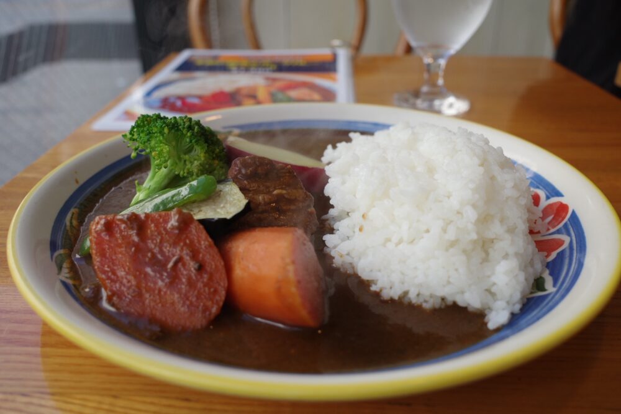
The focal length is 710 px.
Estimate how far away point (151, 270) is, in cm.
28.1
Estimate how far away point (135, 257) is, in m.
0.283
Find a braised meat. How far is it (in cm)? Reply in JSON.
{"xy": [272, 195], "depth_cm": 33.4}
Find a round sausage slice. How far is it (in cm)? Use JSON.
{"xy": [159, 268], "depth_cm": 28.1}
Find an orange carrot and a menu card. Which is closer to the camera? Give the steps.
Orange carrot: at (274, 275), depth ≈ 27.7 cm
Menu card: at (236, 82), depth ≈ 57.0 cm
Depths: 27.7 < 57.0
Answer: orange carrot
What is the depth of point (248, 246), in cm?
29.0
